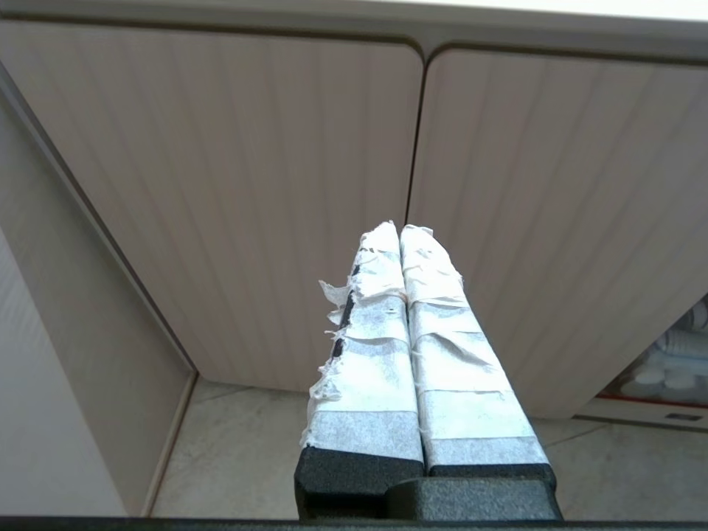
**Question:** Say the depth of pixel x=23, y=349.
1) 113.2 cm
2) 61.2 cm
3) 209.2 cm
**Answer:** 2) 61.2 cm

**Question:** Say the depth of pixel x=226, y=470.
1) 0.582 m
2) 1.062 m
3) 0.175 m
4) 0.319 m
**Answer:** 2) 1.062 m

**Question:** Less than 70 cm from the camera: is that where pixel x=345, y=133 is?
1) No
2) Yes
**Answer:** 2) Yes

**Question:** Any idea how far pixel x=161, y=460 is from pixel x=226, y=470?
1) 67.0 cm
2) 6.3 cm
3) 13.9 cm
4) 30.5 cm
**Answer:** 3) 13.9 cm

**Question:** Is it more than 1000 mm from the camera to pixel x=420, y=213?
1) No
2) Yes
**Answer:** 1) No

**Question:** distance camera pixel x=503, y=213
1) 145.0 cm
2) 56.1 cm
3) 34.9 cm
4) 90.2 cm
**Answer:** 2) 56.1 cm

